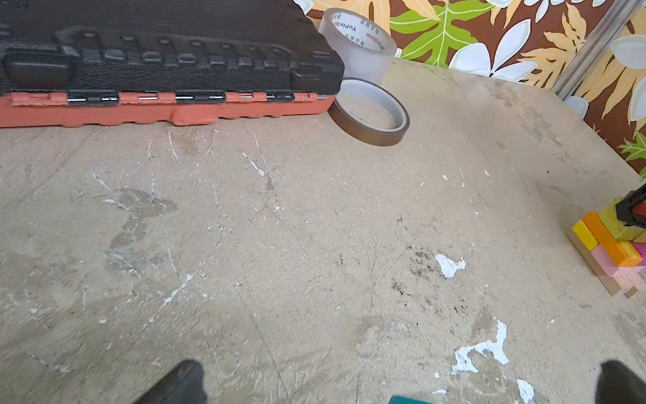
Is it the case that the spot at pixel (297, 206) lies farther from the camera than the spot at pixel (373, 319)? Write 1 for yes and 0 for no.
1

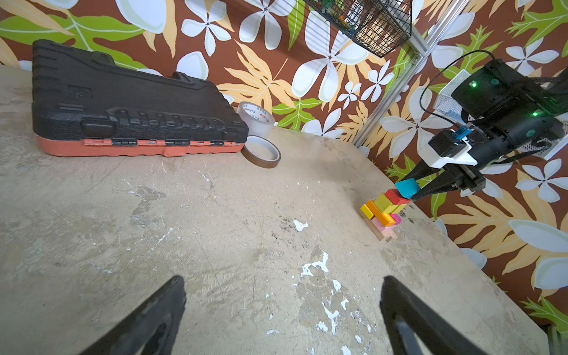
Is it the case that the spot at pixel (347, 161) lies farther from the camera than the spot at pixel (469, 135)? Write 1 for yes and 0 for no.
1

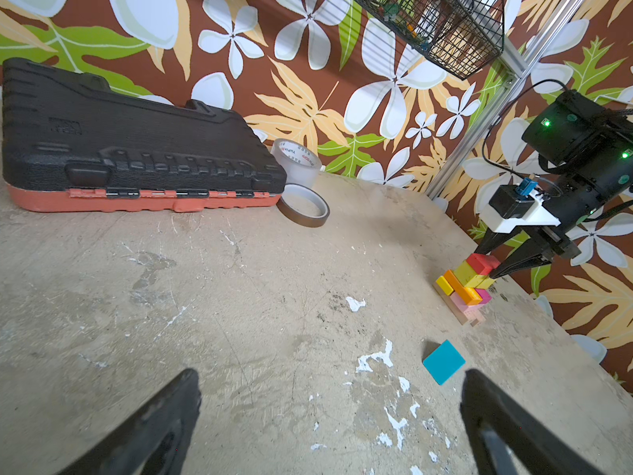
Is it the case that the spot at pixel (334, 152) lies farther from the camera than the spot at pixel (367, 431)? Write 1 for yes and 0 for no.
1

